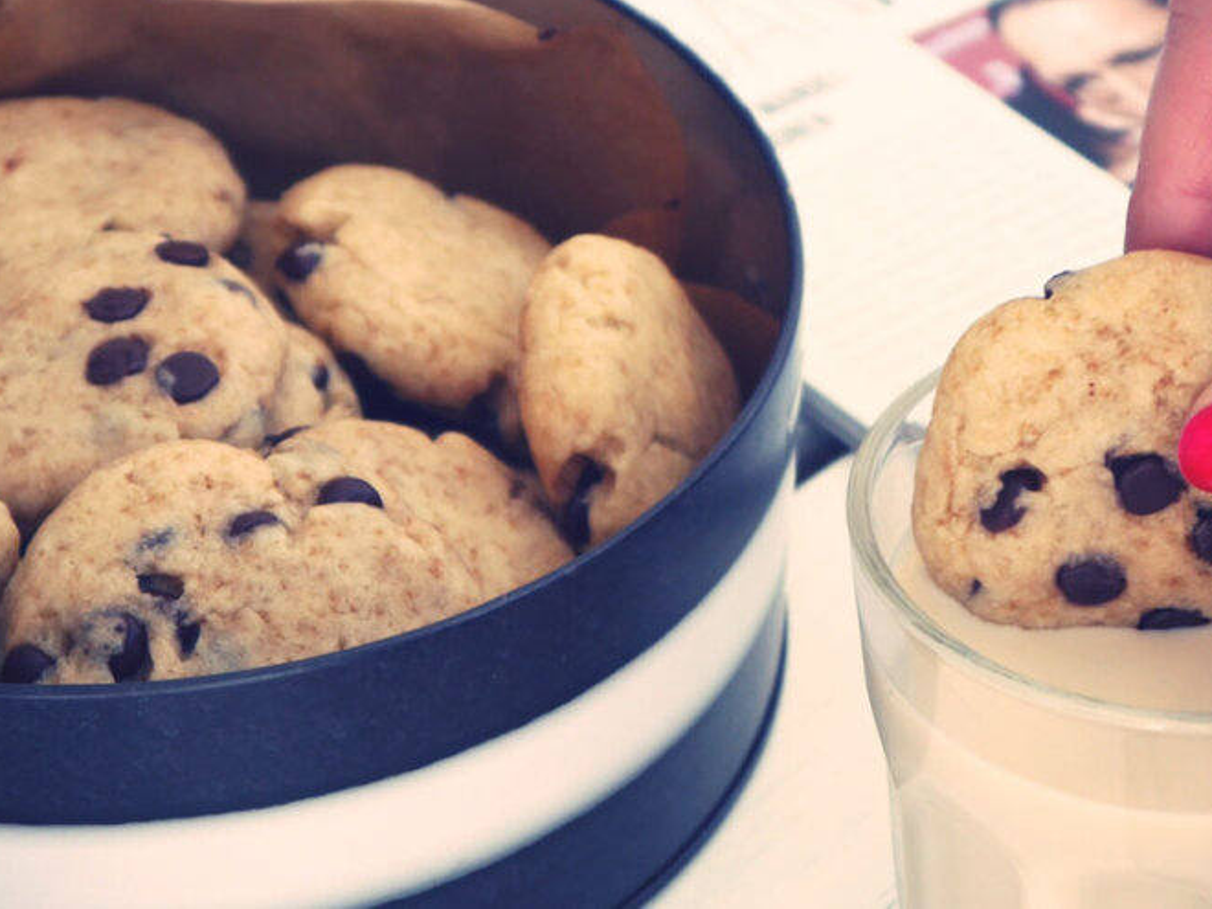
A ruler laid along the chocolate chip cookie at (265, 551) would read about 7.0 cm.
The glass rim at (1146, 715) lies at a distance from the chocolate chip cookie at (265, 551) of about 11.5 cm.
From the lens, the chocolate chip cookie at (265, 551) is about 36.8 cm away.
